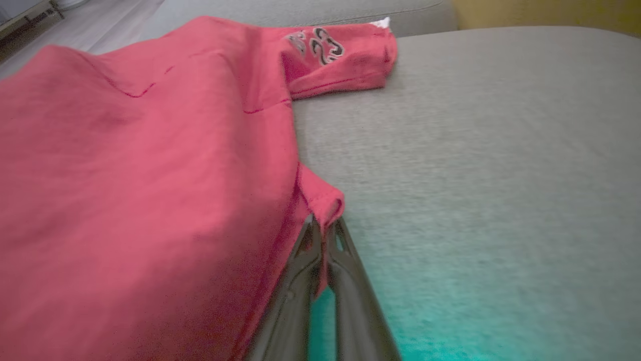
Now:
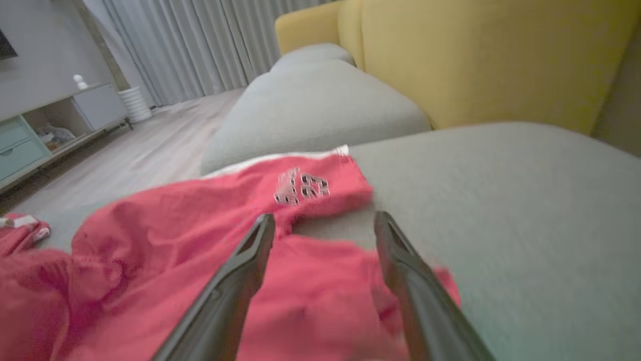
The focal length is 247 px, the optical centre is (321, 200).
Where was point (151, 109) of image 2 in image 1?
out of view
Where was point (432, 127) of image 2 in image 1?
[459, 27]
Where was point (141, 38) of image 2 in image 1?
out of view
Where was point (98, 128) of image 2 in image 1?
[16, 15]
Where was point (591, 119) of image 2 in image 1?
out of view
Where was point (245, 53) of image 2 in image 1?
out of view
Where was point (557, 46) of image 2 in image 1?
out of view
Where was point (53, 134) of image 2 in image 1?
out of view
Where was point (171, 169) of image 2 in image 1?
hidden
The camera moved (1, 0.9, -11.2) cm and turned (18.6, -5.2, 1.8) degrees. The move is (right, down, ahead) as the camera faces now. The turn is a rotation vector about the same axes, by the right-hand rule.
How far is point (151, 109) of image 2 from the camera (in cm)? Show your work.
Same point in image 1: out of view, so can't triangulate
Estimated depth ≈ 335.8 cm
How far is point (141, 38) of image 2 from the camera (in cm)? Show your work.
Same point in image 1: out of view, so can't triangulate
Estimated depth ≈ 295.5 cm
